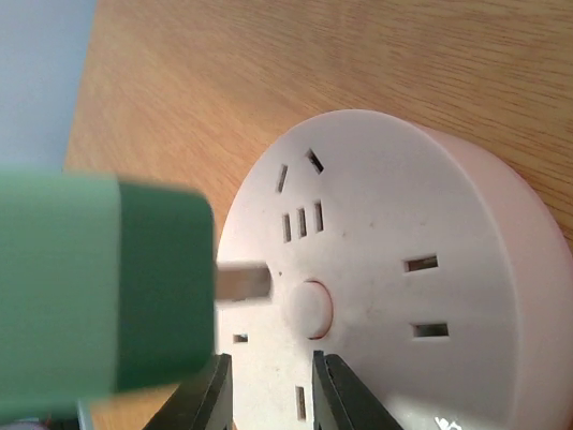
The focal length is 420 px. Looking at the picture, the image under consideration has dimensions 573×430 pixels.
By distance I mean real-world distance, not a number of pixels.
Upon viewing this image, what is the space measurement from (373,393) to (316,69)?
116mm

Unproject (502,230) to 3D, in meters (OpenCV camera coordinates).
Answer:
(0.037, 0.003, 0.073)

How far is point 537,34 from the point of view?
9.8 cm

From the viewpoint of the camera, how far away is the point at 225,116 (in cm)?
20.9

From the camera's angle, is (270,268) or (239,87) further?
(239,87)

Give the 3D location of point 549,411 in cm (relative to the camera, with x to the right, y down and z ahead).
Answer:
(4.8, 3.6, 7.6)

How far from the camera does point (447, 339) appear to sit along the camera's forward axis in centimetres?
7.7

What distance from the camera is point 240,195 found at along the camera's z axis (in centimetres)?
13.1

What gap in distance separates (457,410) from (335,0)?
13.8cm

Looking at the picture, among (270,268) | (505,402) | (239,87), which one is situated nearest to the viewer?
(505,402)

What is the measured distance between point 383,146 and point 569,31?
0.05m

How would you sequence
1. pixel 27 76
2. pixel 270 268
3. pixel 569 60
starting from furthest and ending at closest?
pixel 27 76, pixel 270 268, pixel 569 60

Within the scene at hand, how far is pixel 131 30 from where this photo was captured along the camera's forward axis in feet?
1.16

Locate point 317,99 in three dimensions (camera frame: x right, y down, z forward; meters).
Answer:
(0.011, -0.042, 0.156)

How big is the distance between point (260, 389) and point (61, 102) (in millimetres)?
586

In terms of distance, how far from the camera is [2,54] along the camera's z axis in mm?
512

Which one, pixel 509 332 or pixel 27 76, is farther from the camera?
pixel 27 76

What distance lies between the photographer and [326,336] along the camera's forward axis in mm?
99

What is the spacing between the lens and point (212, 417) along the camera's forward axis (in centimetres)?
6.8

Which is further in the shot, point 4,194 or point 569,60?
point 569,60

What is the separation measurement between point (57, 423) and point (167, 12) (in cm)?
36.7

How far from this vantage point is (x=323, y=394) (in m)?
0.08
